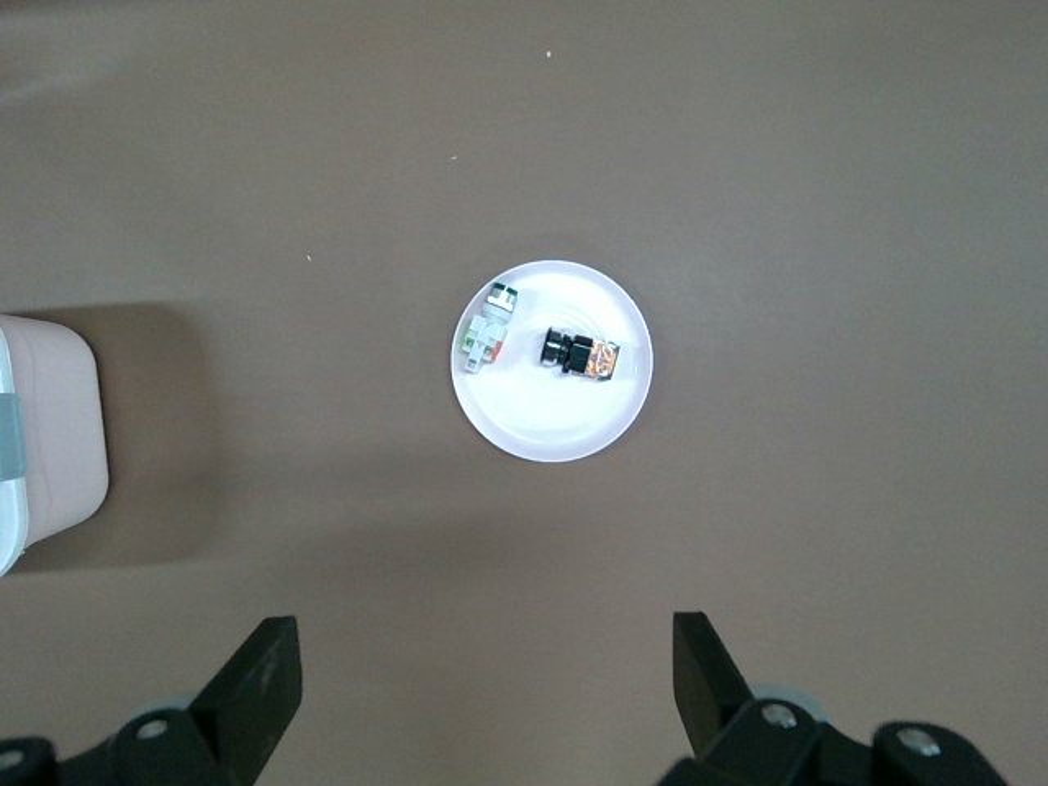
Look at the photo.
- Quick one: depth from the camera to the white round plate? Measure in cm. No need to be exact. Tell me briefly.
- Approximately 60 cm.
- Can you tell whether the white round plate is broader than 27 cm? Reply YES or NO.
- NO
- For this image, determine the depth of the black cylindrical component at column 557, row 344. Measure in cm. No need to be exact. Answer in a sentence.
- I'd estimate 57 cm.
